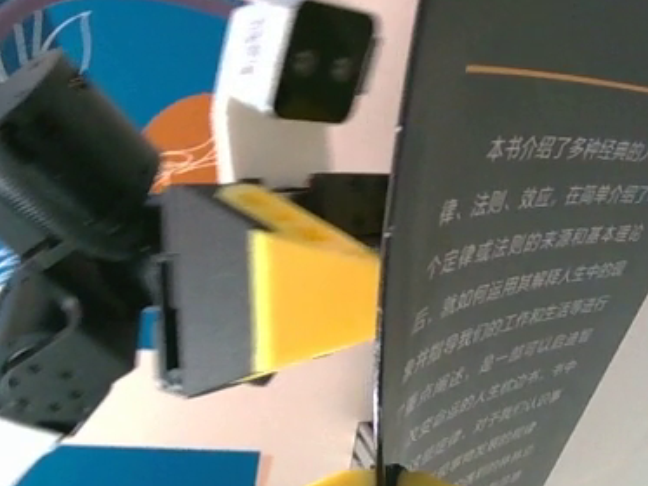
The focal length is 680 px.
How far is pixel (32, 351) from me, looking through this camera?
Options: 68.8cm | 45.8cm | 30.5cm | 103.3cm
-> 30.5cm
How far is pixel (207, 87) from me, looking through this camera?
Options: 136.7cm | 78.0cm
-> 78.0cm
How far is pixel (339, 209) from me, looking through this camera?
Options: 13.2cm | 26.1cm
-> 26.1cm
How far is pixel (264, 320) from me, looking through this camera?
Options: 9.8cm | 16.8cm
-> 16.8cm
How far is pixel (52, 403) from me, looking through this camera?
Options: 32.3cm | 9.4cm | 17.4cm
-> 32.3cm
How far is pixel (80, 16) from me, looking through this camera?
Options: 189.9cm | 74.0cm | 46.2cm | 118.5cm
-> 74.0cm
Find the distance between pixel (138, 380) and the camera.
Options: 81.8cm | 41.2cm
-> 81.8cm
